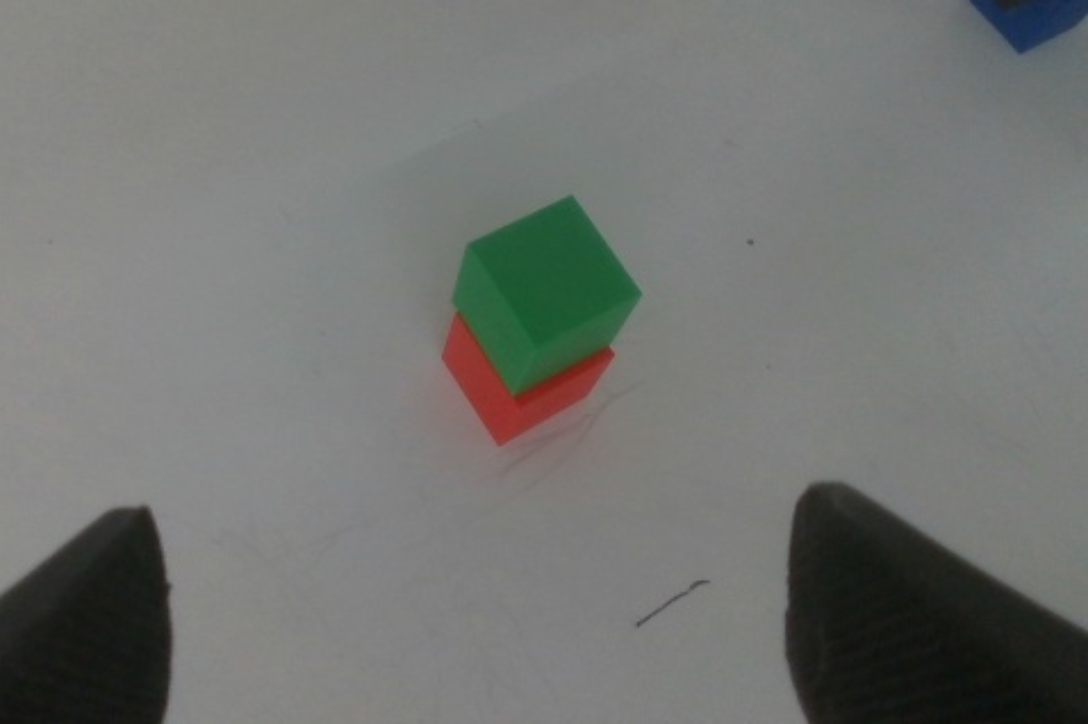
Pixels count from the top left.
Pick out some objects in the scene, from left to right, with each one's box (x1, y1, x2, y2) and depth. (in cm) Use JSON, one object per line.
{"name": "red cube", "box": [444, 314, 615, 446], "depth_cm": 43.3}
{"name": "green cube", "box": [453, 196, 642, 394], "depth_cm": 37.9}

